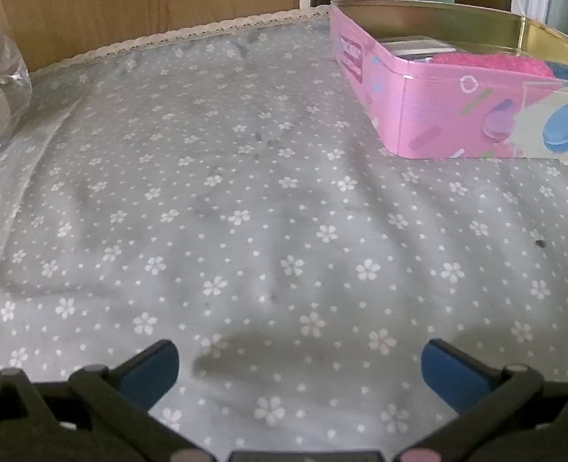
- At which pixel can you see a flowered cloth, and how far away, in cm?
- [244, 217], 21.6 centimetres
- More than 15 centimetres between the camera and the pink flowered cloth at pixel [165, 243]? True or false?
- not found
